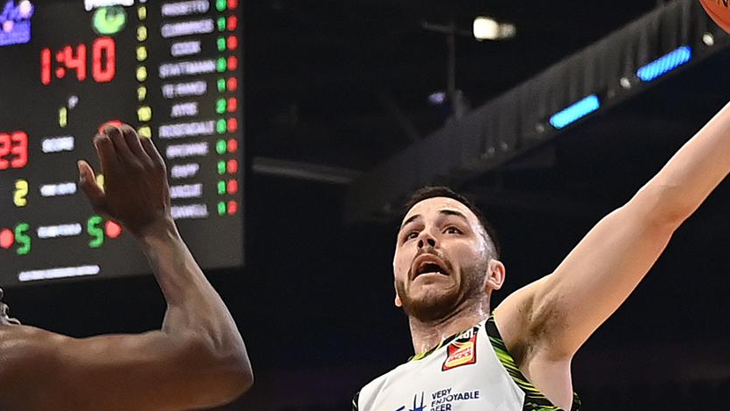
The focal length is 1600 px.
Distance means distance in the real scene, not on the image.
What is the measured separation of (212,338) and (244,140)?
193 inches

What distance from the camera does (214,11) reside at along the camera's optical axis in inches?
308

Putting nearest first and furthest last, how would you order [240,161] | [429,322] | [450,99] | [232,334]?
[232,334]
[429,322]
[240,161]
[450,99]

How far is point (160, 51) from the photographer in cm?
785

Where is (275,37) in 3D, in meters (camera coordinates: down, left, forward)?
(-1.27, 0.67, 12.08)

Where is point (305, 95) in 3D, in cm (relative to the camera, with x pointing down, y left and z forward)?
(-90, 49, 1311)

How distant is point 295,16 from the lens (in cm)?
1181

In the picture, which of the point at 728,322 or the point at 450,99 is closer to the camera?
the point at 450,99

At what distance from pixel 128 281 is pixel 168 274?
16.9ft

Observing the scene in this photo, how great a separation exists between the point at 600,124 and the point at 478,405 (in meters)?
10.7

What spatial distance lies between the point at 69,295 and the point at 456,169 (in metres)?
3.22

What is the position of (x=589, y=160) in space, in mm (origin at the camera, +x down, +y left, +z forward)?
(-410, -2053, 14638)

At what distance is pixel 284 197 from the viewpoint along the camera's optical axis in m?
15.1

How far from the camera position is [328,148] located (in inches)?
566

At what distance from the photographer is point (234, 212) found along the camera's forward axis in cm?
755

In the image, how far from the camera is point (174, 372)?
273cm

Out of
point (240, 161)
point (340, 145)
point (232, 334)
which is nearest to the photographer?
point (232, 334)

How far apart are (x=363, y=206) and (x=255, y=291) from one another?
2249mm

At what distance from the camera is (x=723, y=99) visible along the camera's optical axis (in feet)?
42.3

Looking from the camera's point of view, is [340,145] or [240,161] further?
[340,145]

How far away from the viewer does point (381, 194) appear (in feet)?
42.0

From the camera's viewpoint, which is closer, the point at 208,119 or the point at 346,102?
the point at 208,119

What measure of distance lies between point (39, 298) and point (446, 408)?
9.37 m
